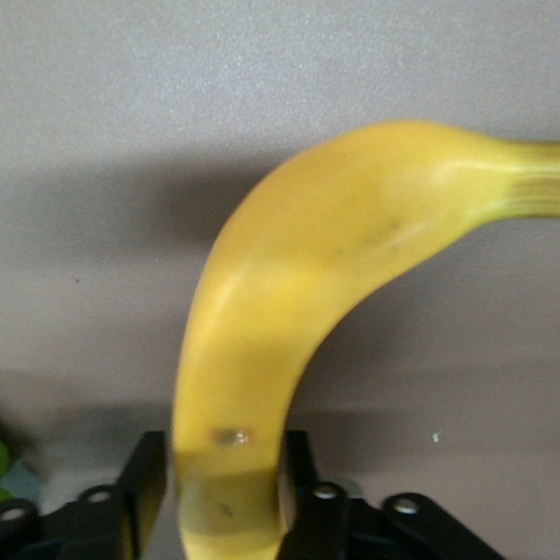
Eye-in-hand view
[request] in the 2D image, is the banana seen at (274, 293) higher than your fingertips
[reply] yes
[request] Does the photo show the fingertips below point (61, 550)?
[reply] no
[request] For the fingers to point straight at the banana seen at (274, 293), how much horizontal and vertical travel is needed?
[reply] 2 centimeters right; 7 centimeters up
